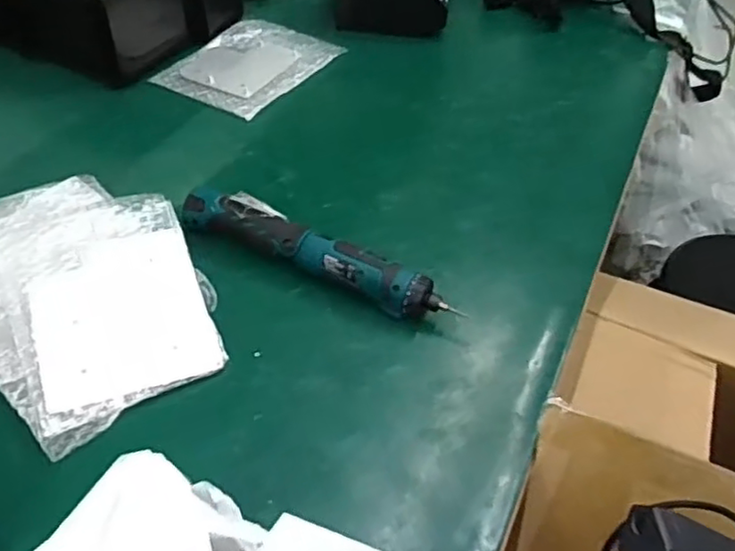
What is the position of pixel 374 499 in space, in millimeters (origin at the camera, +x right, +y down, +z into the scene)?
(5, 160, 473)

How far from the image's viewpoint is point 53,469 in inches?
18.50

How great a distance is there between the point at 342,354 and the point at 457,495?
0.15 metres

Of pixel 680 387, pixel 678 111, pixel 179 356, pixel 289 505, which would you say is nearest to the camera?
pixel 289 505

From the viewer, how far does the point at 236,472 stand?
18.85 inches

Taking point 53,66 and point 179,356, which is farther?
point 53,66

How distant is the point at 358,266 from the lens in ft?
1.87

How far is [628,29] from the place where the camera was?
1.02 m

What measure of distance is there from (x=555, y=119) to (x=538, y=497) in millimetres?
511

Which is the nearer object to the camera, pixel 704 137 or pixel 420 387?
pixel 420 387

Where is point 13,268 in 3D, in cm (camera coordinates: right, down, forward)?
(-28.9, -0.6, 55.0)

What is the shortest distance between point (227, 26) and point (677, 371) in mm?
730

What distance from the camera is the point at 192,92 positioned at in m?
0.82

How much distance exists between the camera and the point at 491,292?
1.973 ft

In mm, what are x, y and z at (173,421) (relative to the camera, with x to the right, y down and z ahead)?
(-145, 109, 500)

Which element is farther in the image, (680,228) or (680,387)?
(680,228)

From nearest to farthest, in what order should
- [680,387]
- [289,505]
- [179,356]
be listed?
[289,505] < [179,356] < [680,387]

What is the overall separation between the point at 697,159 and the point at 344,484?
1.00 meters

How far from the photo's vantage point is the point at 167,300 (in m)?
0.56

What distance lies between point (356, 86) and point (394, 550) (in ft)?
2.02

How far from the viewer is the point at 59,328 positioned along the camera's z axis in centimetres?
52.1

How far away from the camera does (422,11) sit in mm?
951

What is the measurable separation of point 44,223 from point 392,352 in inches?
12.69
